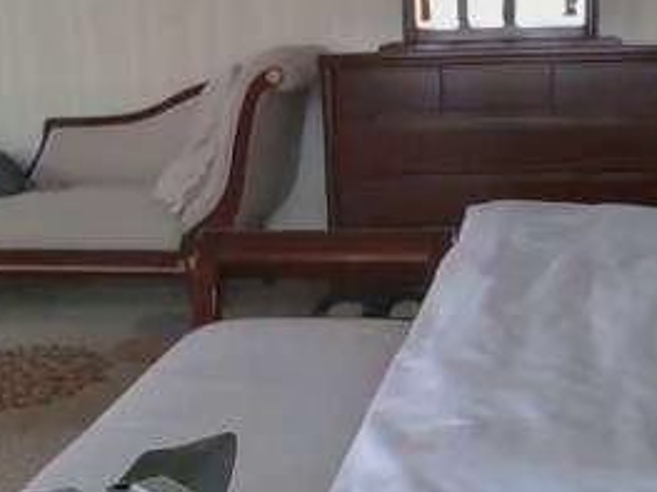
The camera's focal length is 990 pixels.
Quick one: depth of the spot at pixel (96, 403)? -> 9 ft
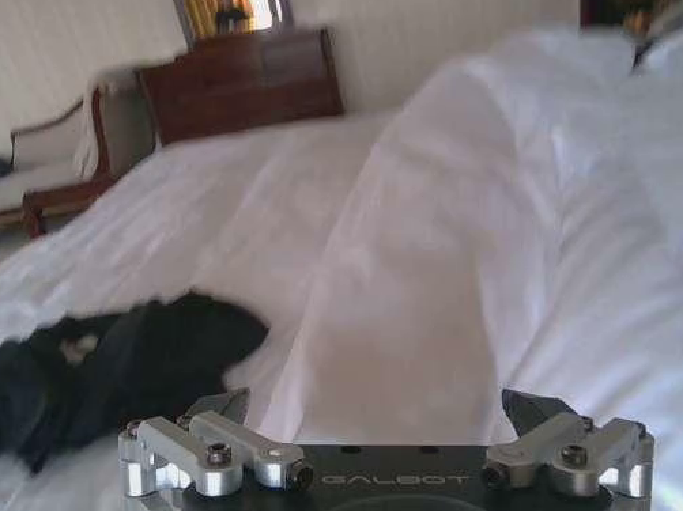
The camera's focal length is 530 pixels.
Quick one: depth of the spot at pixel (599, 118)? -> 2 ft
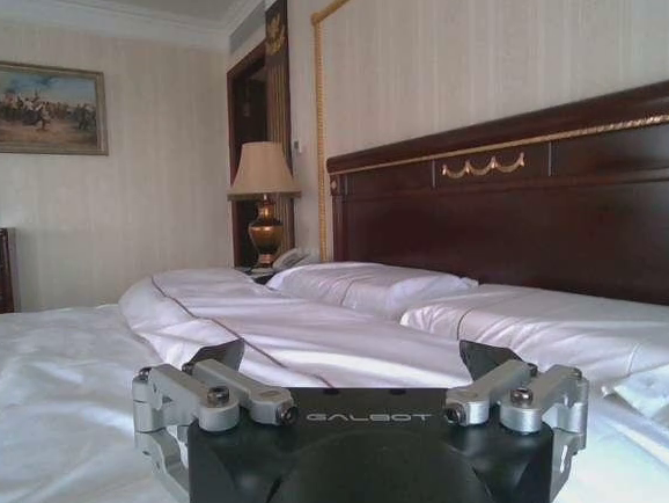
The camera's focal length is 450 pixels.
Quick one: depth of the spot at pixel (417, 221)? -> 6 ft
